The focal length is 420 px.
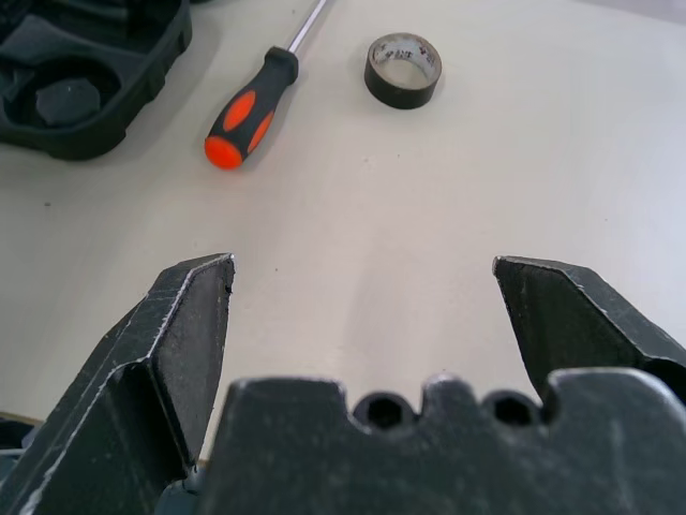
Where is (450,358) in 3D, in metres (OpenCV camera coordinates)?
(0.059, 0.055, 0.224)

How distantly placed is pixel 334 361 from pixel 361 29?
0.251 metres

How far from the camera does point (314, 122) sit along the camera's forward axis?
0.923ft

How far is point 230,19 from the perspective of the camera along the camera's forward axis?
1.013 feet

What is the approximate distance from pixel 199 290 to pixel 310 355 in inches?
5.83

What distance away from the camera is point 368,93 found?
298mm

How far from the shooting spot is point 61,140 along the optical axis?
0.218 meters

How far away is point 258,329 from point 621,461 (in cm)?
19.3

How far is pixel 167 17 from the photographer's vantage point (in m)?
0.273

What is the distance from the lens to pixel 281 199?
254 mm

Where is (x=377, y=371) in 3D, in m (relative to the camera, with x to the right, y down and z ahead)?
(0.020, 0.060, 0.218)

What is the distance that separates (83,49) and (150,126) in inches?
2.15

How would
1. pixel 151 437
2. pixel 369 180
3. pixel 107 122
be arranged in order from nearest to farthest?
1. pixel 151 437
2. pixel 107 122
3. pixel 369 180

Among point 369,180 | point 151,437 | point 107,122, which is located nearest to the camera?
point 151,437

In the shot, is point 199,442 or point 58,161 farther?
point 58,161

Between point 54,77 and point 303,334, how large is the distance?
0.678ft

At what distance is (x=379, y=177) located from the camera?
0.884ft

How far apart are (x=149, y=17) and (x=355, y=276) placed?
0.707 feet

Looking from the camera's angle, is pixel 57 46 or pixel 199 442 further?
pixel 57 46

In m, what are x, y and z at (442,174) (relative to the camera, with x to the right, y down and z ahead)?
(0.067, -0.052, 0.276)

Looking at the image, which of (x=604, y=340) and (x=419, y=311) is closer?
(x=604, y=340)

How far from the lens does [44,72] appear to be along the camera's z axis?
245mm

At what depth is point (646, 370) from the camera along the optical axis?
0.190 ft
